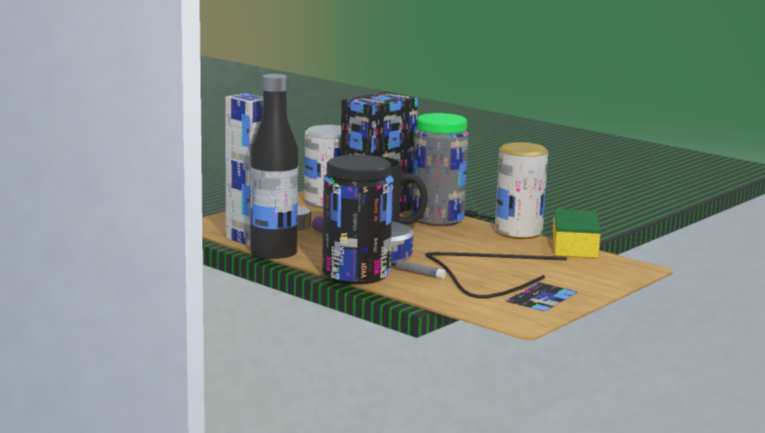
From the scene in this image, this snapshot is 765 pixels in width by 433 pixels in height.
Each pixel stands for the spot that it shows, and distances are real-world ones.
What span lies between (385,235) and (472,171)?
58.8 centimetres

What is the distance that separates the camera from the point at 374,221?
1.555m

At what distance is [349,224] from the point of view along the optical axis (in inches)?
61.05

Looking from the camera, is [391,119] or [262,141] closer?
[262,141]

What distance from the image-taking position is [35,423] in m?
1.407

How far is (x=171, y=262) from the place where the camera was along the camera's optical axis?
1.194m

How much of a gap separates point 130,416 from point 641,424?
7.686 feet

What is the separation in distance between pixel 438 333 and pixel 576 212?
2259 millimetres

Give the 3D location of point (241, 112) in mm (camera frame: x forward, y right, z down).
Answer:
(1668, -181, -134)

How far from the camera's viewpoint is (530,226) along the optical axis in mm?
1767

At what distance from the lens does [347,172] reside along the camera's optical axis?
153.7cm

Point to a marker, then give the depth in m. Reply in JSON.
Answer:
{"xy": [419, 269], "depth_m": 1.614}

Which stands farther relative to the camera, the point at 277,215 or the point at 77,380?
the point at 277,215

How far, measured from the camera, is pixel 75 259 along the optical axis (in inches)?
51.02

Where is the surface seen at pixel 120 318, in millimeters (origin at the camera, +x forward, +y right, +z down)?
(1265, -255, 100)

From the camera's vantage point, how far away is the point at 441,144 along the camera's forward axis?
178.1 centimetres

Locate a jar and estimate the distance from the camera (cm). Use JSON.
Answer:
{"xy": [357, 219], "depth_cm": 154.8}

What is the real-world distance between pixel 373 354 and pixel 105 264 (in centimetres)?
259.0
